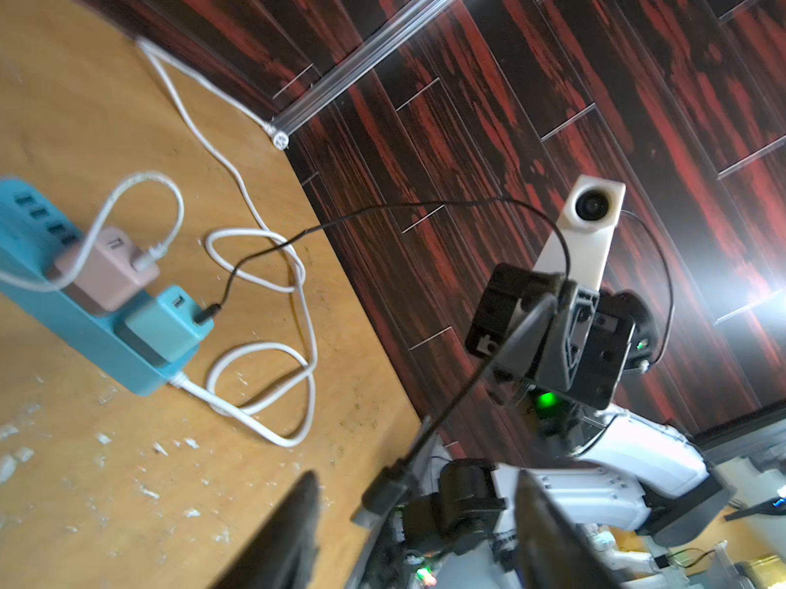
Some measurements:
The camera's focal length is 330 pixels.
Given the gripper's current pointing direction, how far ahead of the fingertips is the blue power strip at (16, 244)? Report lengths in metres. about 0.136 m
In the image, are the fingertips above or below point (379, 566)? above
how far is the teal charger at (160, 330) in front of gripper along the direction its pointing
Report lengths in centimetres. about 13.4 cm
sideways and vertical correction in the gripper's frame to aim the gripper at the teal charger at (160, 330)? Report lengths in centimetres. 17.4 cm left; 3.4 cm down
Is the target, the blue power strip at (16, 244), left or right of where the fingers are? left
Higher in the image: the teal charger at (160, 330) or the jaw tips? the teal charger at (160, 330)
